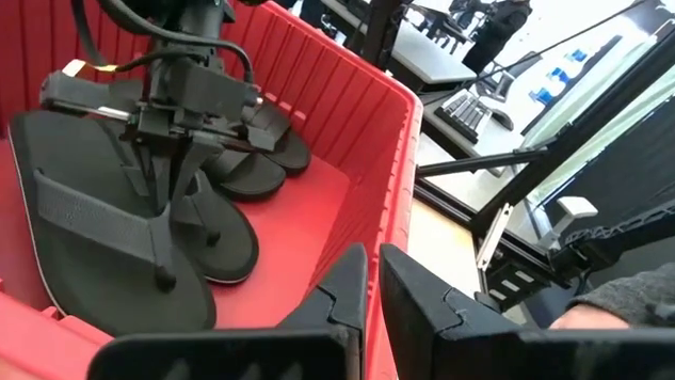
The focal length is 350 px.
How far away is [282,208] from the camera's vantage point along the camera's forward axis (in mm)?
515

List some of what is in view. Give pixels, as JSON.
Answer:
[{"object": "flip-flop", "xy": [103, 244]}]

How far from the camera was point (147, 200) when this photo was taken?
0.336 meters

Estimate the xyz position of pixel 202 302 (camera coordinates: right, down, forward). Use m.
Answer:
(-0.129, 0.107, 0.327)

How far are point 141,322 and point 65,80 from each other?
193 mm

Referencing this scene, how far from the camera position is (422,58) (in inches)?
44.47

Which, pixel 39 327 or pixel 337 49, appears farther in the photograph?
pixel 337 49

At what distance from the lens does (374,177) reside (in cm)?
44.7

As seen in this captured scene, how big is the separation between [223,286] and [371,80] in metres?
0.382

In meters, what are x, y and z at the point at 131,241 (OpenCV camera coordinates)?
(-0.170, 0.043, 0.284)

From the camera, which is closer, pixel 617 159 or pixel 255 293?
pixel 255 293

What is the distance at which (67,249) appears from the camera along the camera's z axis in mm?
283

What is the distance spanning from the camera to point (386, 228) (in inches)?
11.54

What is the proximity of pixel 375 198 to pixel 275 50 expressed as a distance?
34.3cm

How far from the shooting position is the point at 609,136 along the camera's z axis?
3179mm

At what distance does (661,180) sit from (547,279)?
265.6cm

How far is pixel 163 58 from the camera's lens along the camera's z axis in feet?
0.896

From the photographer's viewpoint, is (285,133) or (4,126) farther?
(285,133)
